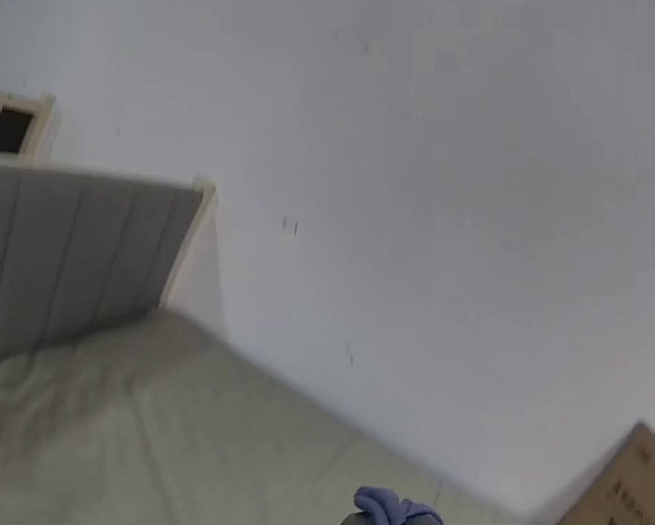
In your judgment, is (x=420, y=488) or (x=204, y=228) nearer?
(x=420, y=488)

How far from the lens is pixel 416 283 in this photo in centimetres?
107.7

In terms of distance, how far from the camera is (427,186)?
1058 mm

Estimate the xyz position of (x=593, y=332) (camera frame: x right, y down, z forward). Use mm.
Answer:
(772, 176, 972)

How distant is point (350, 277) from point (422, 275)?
199mm

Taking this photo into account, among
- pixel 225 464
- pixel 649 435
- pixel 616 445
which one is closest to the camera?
pixel 225 464

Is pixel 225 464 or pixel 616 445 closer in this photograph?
pixel 225 464

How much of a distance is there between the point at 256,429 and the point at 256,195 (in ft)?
2.125

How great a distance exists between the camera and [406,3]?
3.398 feet

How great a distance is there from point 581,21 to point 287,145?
97.4 cm

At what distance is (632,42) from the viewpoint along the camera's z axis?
894 millimetres

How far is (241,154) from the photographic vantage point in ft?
3.794

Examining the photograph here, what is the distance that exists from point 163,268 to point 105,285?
0.817ft

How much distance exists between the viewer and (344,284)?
3.669ft

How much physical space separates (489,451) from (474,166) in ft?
2.791

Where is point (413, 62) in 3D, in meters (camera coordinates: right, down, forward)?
(0.219, -0.580, 1.045)

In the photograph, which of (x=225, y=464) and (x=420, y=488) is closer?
(x=225, y=464)

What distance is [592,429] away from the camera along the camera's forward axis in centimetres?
97.8

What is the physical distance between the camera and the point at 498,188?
3.337ft

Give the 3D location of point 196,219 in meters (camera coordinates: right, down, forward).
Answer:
(-0.391, -0.136, 1.163)

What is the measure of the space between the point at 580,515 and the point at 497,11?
5.291 ft

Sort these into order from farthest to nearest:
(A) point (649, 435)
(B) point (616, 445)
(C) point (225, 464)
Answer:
1. (B) point (616, 445)
2. (A) point (649, 435)
3. (C) point (225, 464)

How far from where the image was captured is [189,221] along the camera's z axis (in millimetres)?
1131
